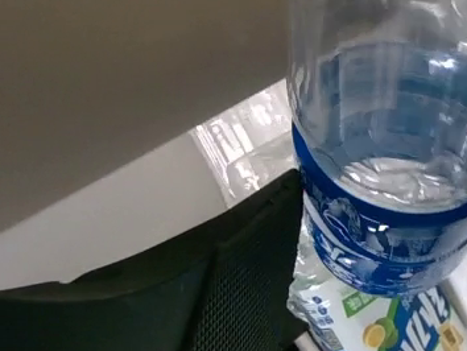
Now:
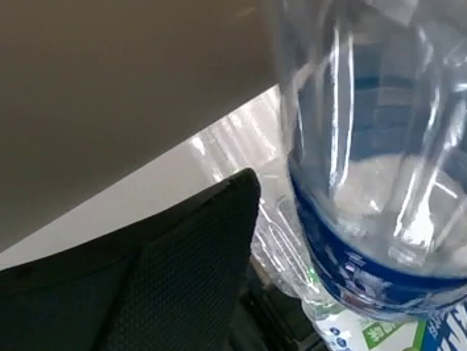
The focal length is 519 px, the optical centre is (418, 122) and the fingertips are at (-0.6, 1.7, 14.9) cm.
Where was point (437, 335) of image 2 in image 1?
[409, 308]
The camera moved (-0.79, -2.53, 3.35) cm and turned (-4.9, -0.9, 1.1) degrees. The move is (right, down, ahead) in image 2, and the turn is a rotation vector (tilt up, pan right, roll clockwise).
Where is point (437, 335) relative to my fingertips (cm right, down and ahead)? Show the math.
Same point in image 1: (409, 308)
Lens distortion: small
Without the rotation = (409, 308) rotated by (4.9, 0.9, -1.1) degrees = (420, 259)
Shift in y = 259 - 335 = -76 px
Pixels from centre = 259 - 122 = 137 px
Depth = (focal length * move down - pixels from centre * move ahead) / shift = (519 * (-2.53) - 137 * 3.35) / (-76) = (-1313.07 - 458.95) / (-76) = -1772.02 / (-76) = 23.3 cm
Right of the camera = (x - centre x) * depth / focal length = (437 - 418) * 23.3 / 519 = 0.9 cm
Down from the camera = (y - centre y) * depth / focal length = (335 - 122) * 23.3 / 519 = 9.6 cm
From the fingertips = (right, down, depth) - fingertips = (0.9, 9.6, 23.3) - (-0.6, 1.7, 14.9) = (1.5, 7.9, 8.4) cm
Between the fingers? no
